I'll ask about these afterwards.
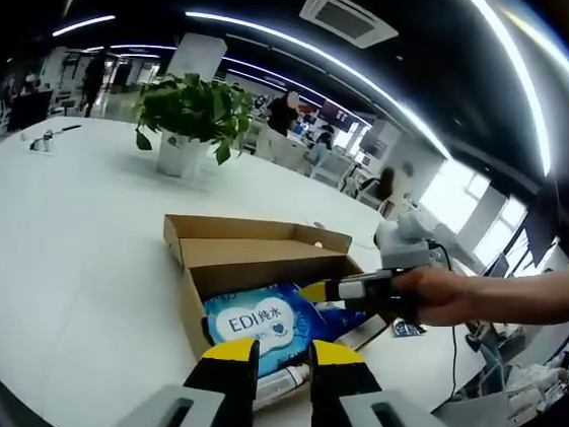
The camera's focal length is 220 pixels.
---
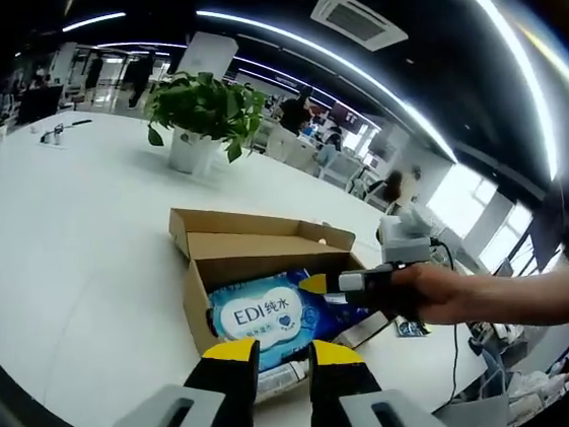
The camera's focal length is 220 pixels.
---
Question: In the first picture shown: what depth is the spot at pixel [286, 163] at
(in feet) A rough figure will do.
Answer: 10 feet

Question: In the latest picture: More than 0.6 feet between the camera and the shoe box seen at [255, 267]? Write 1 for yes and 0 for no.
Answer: 1

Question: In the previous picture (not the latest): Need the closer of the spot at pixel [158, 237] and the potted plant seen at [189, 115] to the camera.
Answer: the spot at pixel [158, 237]

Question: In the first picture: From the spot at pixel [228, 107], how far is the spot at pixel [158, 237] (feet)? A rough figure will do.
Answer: 1 foot

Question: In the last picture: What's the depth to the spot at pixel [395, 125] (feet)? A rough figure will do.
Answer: 17 feet

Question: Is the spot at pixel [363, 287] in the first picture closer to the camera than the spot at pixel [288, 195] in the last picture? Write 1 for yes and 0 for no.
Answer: 1

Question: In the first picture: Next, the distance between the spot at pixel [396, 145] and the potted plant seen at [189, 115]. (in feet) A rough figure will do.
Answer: 20 feet

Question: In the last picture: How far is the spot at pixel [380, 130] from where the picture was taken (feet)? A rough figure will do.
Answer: 17 feet

